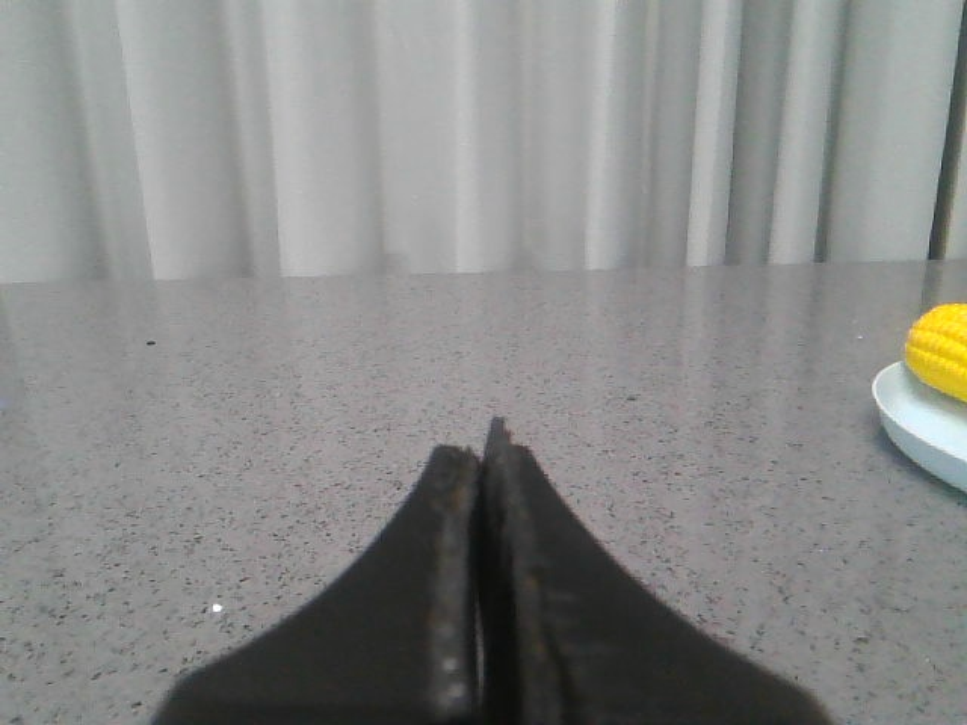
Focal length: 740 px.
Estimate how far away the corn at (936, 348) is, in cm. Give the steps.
Real size: about 4.4 cm
Edges: (936, 307), (936, 387)
Size in the image = 387 - 307 = 80 px
Depth = focal length * real size / size in the image = 740 * 4.4 / 80 = 40.7 cm
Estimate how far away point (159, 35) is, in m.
0.684
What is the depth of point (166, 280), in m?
0.749
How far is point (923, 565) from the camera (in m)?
0.276
